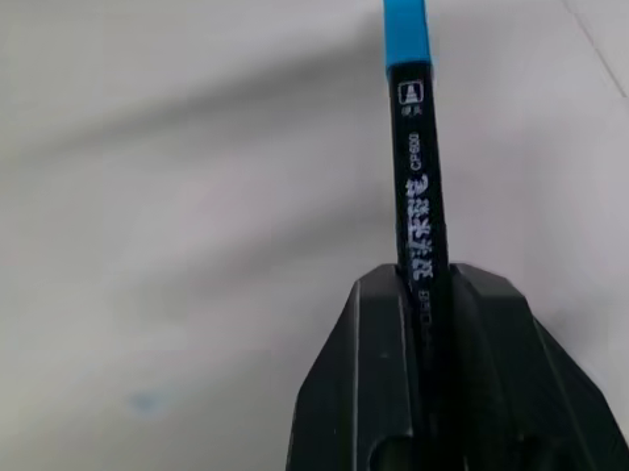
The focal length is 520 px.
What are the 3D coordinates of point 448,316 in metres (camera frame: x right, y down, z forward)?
(0.022, 0.013, 0.084)

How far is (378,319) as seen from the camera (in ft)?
0.233

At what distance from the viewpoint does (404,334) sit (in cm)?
6.8

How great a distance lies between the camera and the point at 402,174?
96 mm

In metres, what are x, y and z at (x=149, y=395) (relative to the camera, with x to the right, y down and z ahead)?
(-0.042, 0.041, 0.136)

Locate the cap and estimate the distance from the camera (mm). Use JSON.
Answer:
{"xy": [403, 8], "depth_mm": 112}

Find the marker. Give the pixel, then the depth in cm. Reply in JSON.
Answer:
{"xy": [411, 199], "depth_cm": 9.3}

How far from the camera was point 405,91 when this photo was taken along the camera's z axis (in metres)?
0.102

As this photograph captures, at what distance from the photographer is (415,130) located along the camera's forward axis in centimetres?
9.9

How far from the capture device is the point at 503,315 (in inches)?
2.72

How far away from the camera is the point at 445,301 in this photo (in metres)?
0.085

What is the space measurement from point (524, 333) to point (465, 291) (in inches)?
0.50

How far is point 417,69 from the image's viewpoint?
4.07 inches
